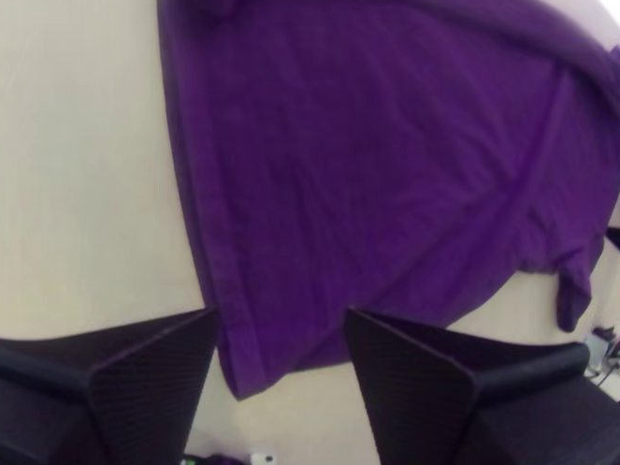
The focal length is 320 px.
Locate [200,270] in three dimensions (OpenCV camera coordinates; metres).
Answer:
(-0.074, 0.026, 0.209)

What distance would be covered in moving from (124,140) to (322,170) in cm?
13.4

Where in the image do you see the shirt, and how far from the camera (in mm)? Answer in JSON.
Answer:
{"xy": [379, 162], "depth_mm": 224}

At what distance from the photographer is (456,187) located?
0.805ft

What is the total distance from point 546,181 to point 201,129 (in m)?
0.346

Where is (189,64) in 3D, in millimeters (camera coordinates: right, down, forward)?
(-75, -108, 176)

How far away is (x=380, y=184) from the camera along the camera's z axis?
22.8 centimetres

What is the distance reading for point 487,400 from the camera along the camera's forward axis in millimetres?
41

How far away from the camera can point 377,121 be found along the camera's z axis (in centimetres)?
21.7

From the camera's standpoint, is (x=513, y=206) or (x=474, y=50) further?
(x=513, y=206)

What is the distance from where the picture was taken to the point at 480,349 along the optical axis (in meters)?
0.054

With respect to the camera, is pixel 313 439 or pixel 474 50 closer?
pixel 474 50

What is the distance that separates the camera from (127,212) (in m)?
0.188

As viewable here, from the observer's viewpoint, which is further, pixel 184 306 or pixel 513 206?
pixel 513 206

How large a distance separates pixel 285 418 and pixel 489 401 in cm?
26.2

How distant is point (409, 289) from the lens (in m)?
0.246

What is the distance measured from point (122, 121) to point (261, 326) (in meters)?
0.173

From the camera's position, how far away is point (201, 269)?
20.9cm
